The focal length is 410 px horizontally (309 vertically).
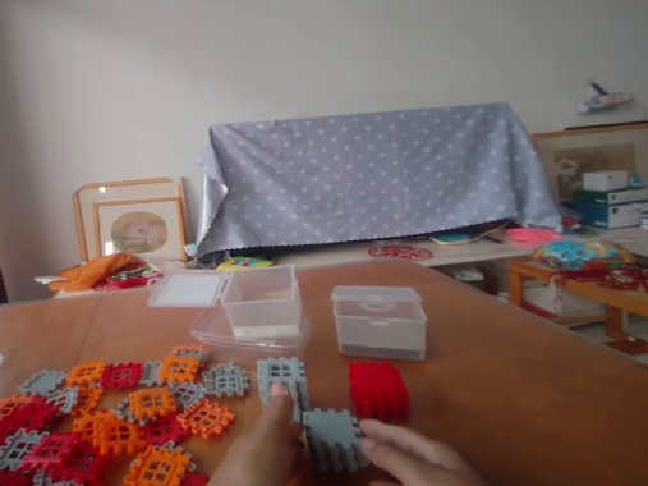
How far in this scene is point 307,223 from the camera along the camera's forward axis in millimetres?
1756

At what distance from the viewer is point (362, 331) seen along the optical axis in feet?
2.164

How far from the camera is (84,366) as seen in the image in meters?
0.604

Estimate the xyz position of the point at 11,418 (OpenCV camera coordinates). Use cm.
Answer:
(-38.8, 29.5, 48.7)

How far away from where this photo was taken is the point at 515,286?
6.388 ft

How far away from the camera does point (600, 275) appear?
1.723m

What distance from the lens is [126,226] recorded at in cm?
169.5

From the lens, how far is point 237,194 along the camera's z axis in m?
1.581

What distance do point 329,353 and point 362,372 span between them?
0.328m

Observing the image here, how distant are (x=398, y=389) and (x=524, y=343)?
0.897 ft

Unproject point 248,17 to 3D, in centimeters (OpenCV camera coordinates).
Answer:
(-30.6, -134.0, 161.5)

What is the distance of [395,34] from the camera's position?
75.07 inches

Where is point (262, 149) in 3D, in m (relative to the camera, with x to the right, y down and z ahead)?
(-0.230, -0.483, 1.544)

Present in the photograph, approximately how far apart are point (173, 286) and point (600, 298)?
60.22 inches

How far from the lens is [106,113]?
157.6 cm
